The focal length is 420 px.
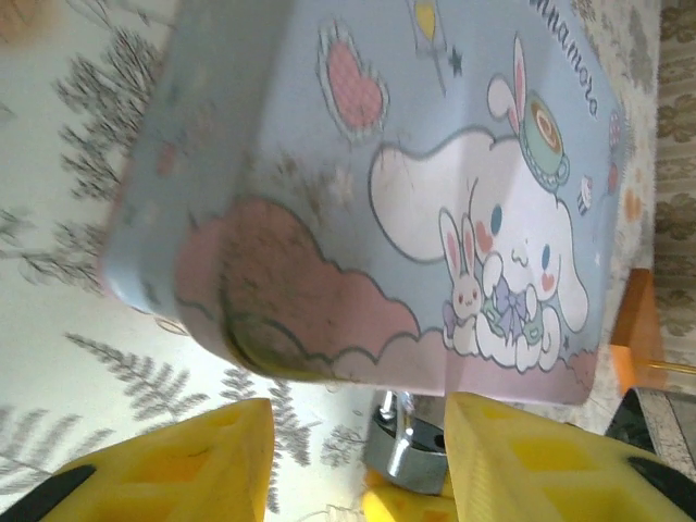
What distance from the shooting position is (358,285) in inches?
2.97

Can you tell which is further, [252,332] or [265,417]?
[265,417]

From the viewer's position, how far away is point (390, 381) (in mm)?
82

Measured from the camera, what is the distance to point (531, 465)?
7.3 cm

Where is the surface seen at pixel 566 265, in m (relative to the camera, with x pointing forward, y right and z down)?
(0.145, 0.074, 0.001)

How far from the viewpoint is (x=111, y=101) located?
11.3 centimetres

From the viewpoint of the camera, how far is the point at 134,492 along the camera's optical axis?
0.193ft

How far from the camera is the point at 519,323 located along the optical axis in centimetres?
12.2

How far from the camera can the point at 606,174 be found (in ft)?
0.56

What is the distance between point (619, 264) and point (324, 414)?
1.427 feet

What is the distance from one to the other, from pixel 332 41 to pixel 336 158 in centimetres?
1.9

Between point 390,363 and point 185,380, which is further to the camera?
point 185,380

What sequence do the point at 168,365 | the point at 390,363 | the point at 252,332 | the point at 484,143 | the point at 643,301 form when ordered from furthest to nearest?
the point at 643,301 > the point at 168,365 > the point at 484,143 > the point at 390,363 > the point at 252,332

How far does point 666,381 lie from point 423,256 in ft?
2.19

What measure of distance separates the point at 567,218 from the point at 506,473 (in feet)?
0.35

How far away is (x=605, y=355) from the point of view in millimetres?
439

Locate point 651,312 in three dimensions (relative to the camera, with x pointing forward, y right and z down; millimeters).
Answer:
(516, 370, 63)

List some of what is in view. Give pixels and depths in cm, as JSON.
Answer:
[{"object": "pouch", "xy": [360, 186], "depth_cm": 7.5}]
